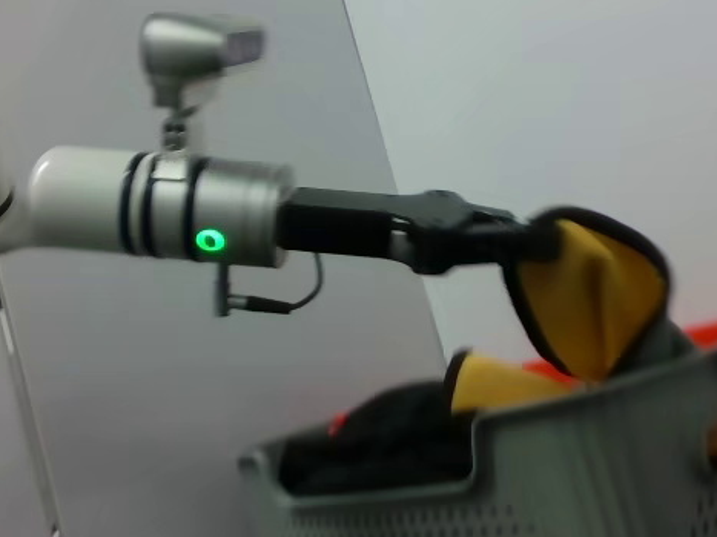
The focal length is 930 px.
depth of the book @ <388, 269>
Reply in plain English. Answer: The camera can't see the book from here.
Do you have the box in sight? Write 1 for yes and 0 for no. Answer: 1
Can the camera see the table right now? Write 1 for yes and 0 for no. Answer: 0
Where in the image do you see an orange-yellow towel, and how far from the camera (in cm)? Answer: <594, 304>, 53.4 centimetres
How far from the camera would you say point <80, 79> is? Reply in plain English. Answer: Approximately 80.0 centimetres.
